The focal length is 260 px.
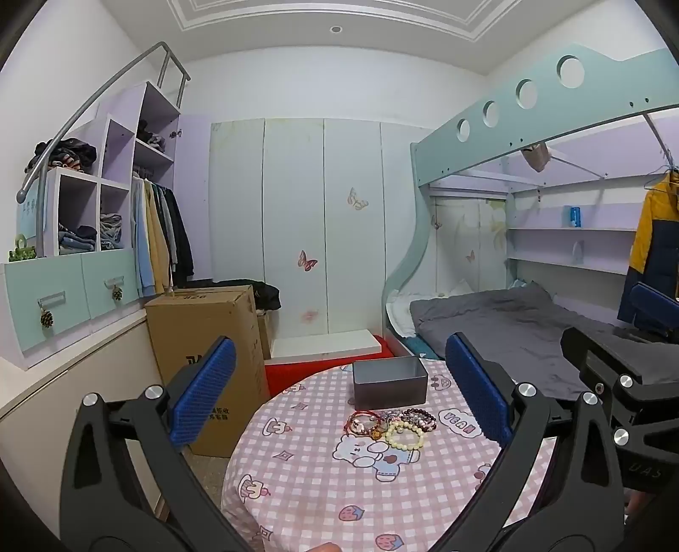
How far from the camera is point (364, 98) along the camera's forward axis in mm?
1646

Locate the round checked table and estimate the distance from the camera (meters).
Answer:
[323,480], 0.273 meters

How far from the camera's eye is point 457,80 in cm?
176.2

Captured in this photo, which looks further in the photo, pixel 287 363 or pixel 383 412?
pixel 287 363

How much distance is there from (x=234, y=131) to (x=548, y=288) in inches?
98.59

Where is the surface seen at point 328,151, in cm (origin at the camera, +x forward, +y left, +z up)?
(162.2, 8.6, 72.1)

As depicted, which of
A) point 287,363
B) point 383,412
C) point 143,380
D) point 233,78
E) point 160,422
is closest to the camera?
point 160,422

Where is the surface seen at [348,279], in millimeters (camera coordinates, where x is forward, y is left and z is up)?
(1714, -45, -116)

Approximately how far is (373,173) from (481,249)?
40.25 inches

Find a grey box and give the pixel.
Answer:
[389,380]

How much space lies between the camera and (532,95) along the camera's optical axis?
109.0cm

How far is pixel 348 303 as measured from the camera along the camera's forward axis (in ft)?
5.669

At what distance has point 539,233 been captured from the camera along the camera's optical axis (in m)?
1.547

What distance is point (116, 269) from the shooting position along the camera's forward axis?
0.793 m

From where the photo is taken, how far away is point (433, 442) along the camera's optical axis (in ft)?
1.092

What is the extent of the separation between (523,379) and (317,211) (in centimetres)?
144.8

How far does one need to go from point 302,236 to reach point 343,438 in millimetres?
1375

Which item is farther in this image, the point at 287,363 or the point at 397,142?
the point at 397,142

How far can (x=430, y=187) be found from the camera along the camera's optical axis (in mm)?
1711
